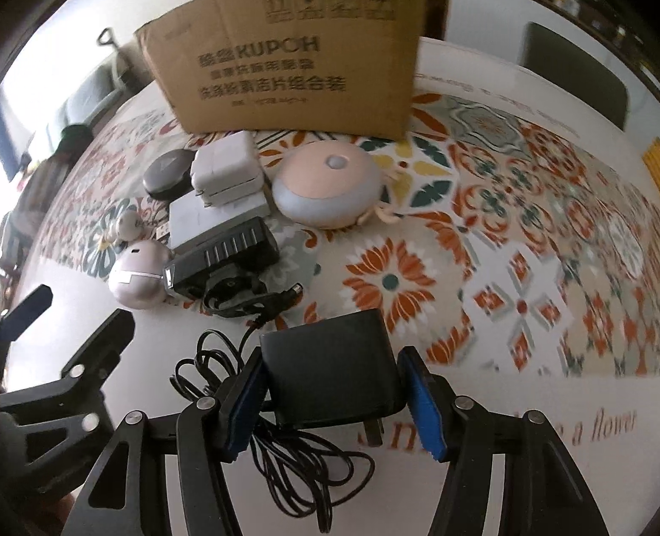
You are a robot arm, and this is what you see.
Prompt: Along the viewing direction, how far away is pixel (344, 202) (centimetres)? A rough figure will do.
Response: Close to 15 centimetres.

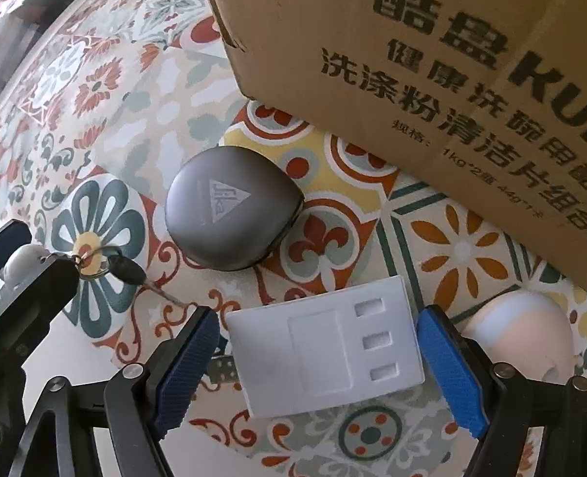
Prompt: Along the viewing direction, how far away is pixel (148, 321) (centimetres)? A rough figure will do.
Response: Close to 14 centimetres.

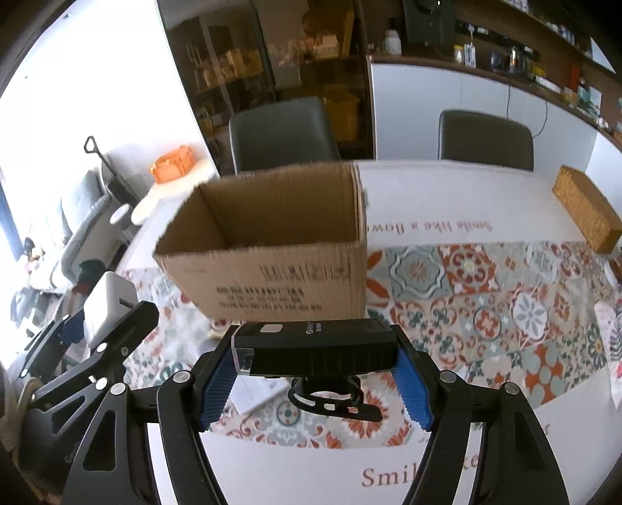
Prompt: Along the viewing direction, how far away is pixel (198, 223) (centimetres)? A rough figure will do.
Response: Close to 32 centimetres.

